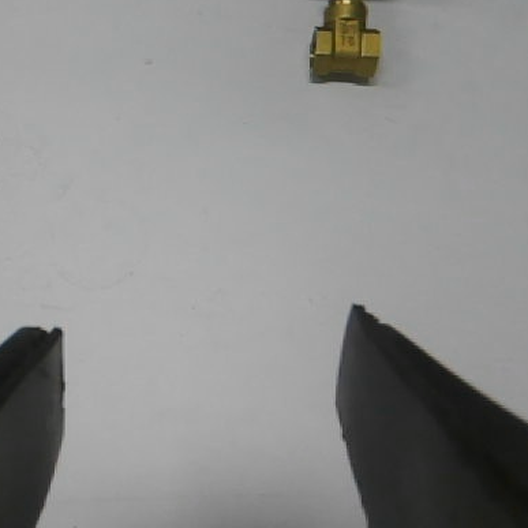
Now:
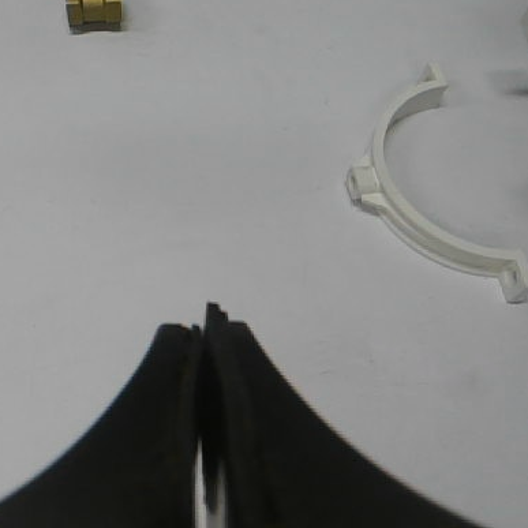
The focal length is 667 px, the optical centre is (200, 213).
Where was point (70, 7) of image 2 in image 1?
[319, 56]
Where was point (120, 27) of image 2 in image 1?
[369, 81]
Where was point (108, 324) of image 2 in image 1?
[314, 464]
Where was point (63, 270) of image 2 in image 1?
[271, 385]
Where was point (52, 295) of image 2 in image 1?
[256, 413]
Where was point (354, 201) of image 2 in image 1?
out of view
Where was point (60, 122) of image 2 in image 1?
[287, 195]
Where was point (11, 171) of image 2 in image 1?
[228, 249]
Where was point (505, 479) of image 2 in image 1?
out of view
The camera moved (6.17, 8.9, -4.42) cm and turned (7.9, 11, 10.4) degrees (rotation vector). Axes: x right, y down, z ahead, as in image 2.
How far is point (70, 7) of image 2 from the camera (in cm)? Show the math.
Match in image 1: (319, 56)
Lens distortion: small
Without the rotation = (319, 56) rotated by (-7.9, -11, -10.4) degrees = (168, 145)
Parallax in y = 145 - 7 = 138 px
Pixels from centre = 145 - 213 = -68 px
Depth = (focal length · move down - pixels from centre · move ahead) / parallax = (667 · 8.9 - (-68) · (-4.42)) / 138 = (5936.3 - 300.56) / 138 = 5635.74 / 138 = 40.8 cm
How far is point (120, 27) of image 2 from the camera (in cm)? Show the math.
Match in image 1: (369, 81)
Lens distortion: small
Without the rotation = (369, 81) rotated by (-7.9, -11, -10.4) degrees = (219, 161)
Parallax in y = 161 - 27 = 134 px
Pixels from centre = 161 - 213 = -52 px
Depth = (focal length · move down - pixels from centre · move ahead) / parallax = (667 · 8.9 - (-52) · (-4.42)) / 134 = (5936.3 - 229.84) / 134 = 5706.46 / 134 = 42.6 cm
